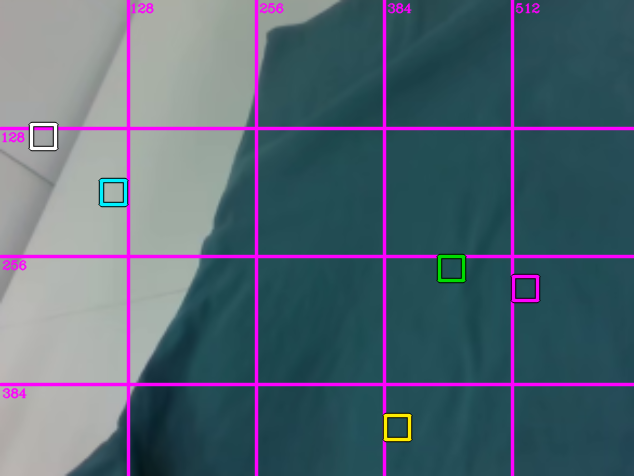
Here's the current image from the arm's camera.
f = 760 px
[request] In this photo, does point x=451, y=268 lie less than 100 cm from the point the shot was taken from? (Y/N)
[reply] Y.
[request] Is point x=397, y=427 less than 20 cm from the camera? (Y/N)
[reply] N.
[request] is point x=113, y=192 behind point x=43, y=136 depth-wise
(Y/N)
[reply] N.
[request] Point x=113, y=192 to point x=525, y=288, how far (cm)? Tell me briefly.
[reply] Estimated: 54.0 cm.
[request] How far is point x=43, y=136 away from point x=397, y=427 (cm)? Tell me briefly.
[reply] Looks like 71.5 cm.
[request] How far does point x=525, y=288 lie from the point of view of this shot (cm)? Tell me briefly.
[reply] I'd say 39.6 cm.
